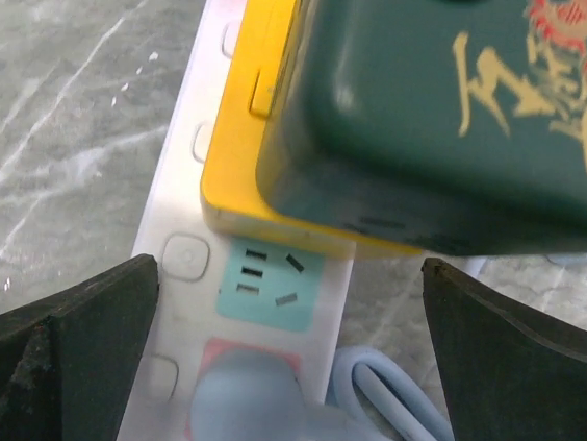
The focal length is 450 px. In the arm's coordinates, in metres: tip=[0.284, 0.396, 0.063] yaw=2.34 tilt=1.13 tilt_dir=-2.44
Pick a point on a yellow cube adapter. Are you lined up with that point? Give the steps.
Yellow cube adapter: pixel (239, 215)
Going straight down, the gripper lands at: (287, 267)
Gap right in the picture ~ -0.016 m
Gap up in the picture ~ 0.007 m
Picture right, in the arm's axes = (cos(yaw), sin(yaw)) = (cos(2.34), sin(2.34)) = (-0.696, 0.718)
Picture up, in the arm's axes = (-sin(yaw), cos(yaw)) = (-0.718, -0.696)
Move = gap right * picture right + gap up * picture up = -0.016 * (-0.696, 0.718) + 0.007 * (-0.718, -0.696) = (0.006, -0.016) m
Target = tip + move = (0.284, 0.396) + (0.006, -0.016) = (0.290, 0.380) m
Length of the move = sqrt(0.006**2 + (-0.016)**2) = 0.017 m
Lined up (within 0.02 m)? 0.017 < 0.02, so yes
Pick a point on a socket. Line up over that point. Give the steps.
Socket: pixel (273, 272)
Going straight down, the gripper lands at: (287, 267)
Gap right in the picture ~ -0.004 m
Gap up in the picture ~ 0.000 m
Picture right, in the arm's axes = (cos(yaw), sin(yaw)) = (cos(2.34), sin(2.34)) = (-0.696, 0.718)
Picture up, in the arm's axes = (-sin(yaw), cos(yaw)) = (-0.718, -0.696)
Move = gap right * picture right + gap up * picture up = -0.004 * (-0.696, 0.718) + 0.000 * (-0.718, -0.696) = (0.003, -0.003) m
Target = tip + move = (0.284, 0.396) + (0.003, -0.003) = (0.287, 0.393) m
Length of the move = sqrt(0.003**2 + (-0.003)**2) = 0.004 m
Lined up to begin with (within 0.02 m)? 0.004 < 0.02, so yes
